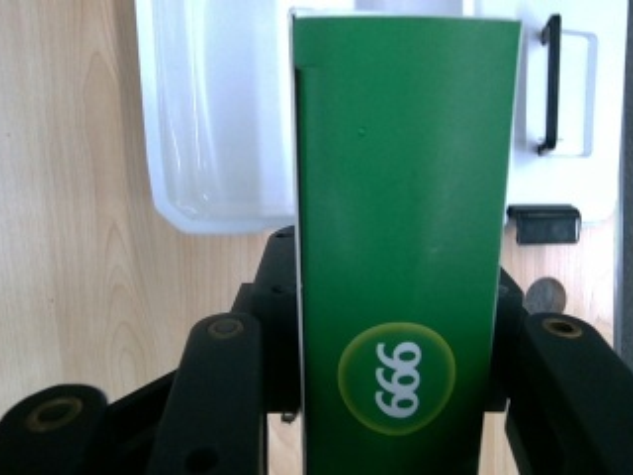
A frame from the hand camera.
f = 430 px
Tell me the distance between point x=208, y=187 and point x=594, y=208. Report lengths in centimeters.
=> Estimated: 34.3 cm.
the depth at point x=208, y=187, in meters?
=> 0.342 m.
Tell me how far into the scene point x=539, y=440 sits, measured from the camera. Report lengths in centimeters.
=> I'd say 6.4 cm.
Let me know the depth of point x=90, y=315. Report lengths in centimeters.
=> Roughly 33.5 cm.
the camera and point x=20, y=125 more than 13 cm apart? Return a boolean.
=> true
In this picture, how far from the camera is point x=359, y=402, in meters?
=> Roughly 0.072 m.
